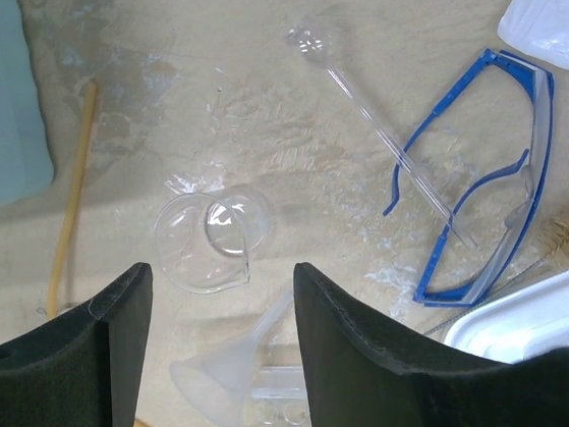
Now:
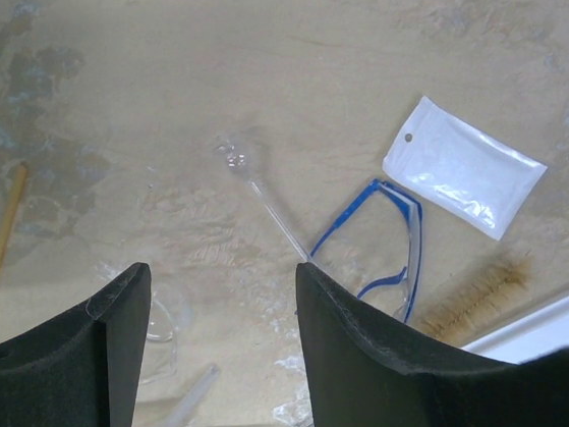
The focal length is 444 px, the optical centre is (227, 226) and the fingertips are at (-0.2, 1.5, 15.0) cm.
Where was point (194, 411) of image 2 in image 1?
[278, 327]
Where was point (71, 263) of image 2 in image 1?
[146, 178]
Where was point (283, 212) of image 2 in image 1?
[370, 104]
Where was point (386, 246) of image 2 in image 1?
[502, 133]
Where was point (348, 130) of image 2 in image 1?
out of view
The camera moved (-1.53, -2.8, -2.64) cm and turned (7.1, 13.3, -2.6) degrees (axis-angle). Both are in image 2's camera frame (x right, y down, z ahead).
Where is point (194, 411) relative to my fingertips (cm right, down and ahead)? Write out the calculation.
Same point in image 1: (278, 327)
Lens distortion: small
Without the rotation = (278, 327) rotated by (-7.1, -13.3, 2.6) degrees = (168, 387)
Disparity in x = 168 − 194 = -26 px
Pixels from centre = 168 − 227 = -59 px
Depth = (focal length × move right − pixels from centre × move ahead) / disparity = (444 × (-1.53) − (-59) × (-2.64)) / (-26) = (-679.32 − 155.76) / (-26) = -835.08 / (-26) = 32.1 cm
Right of the camera = (x − centre x) × depth / focal length = (194 − 227) × 32.1 / 444 = -2.4 cm
Down from the camera = (y − centre y) × depth / focal length = (411 − 226) × 32.1 / 444 = 13.4 cm
Offset = (right, down, depth) − fingertips = (-2.4, 13.4, 32.1) − (-0.2, 1.5, 15.0) = (-2.2, 11.9, 17.1) cm
Between the fingers? no
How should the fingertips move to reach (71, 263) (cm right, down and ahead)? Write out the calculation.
Same point in image 1: (146, 178)
Lens distortion: small
Without the rotation = (146, 178) rotated by (-7.1, -13.3, 2.6) degrees = (35, 226)
Disparity in y = 226 − 263 = -37 px
Pixels from centre = 226 − 226 = 0 px
Depth = (focal length × move down − pixels from centre × move ahead) / disparity = (444 × (-2.8) − 0 × (-2.64)) / (-37) = (-1243.2 − 0) / (-37) = -1243.2 / (-37) = 33.6 cm
Right of the camera = (x − centre x) × depth / focal length = (71 − 227) × 33.6 / 444 = -11.8 cm
Down from the camera = (y − centre y) × depth / focal length = (263 − 226) × 33.6 / 444 = 2.8 cm
Offset = (right, down, depth) − fingertips = (-11.8, 2.8, 33.6) − (-0.2, 1.5, 15.0) = (-11.6, 1.3, 18.6) cm
Between the fingers? no
